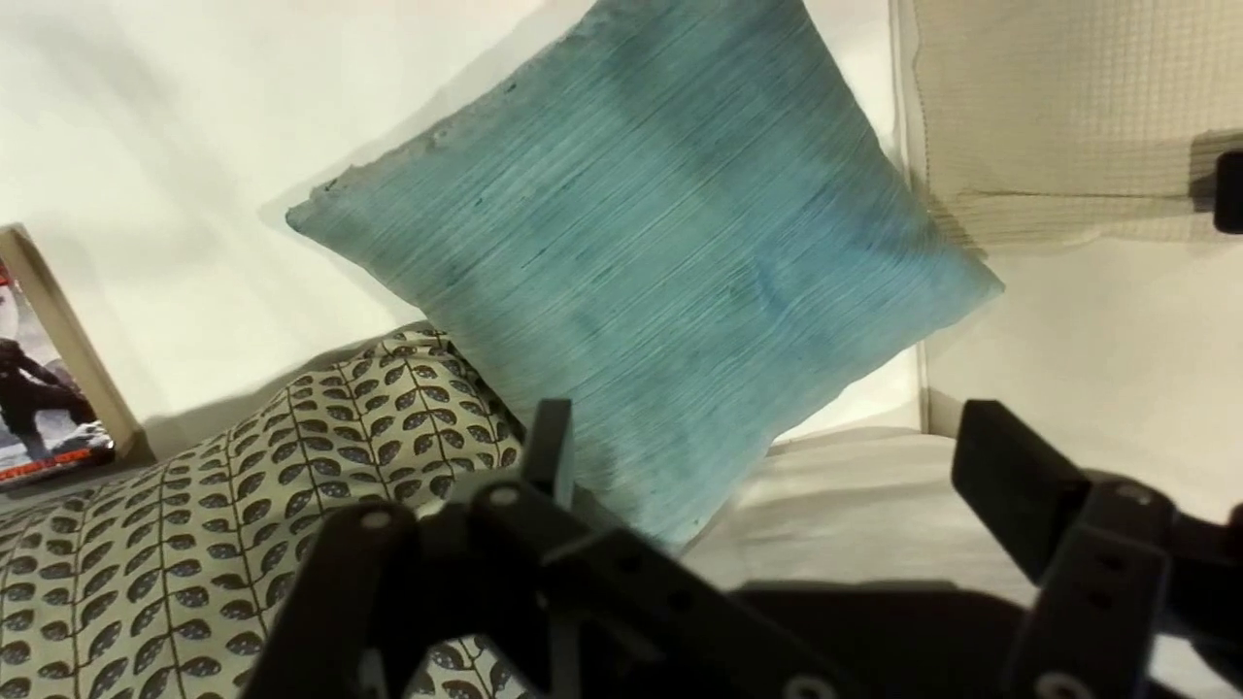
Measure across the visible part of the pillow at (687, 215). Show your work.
Real size ≈ 33.3 cm
Edge pixels: (485, 378), (847, 88)
Size in pixels = √((847 - 485)² + (378 - 88)²) = 464 px
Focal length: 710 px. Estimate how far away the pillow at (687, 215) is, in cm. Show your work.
Distance from the camera = focal length × real size / size in pixels = 710 × 33.3 / 464 = 51.0 cm
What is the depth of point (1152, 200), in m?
0.482
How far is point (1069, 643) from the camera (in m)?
0.075
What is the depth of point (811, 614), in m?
0.091
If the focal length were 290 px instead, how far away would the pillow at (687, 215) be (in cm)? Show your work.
Distance from the camera = focal length × real size / size in pixels = 290 × 33.3 / 464 = 20.8 cm
